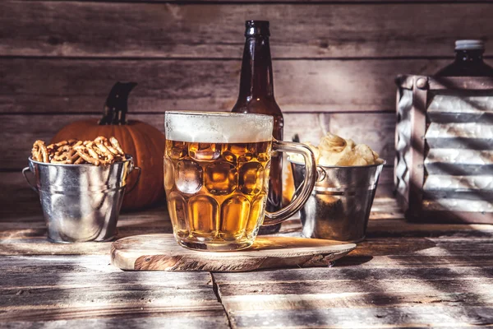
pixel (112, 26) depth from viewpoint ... 46 in
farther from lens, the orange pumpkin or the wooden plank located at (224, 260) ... The orange pumpkin
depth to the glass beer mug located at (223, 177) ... 34 in
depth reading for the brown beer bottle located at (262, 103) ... 39 in
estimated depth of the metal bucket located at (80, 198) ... 37 in
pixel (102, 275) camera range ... 33 in
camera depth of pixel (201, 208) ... 34 in
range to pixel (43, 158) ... 37 in
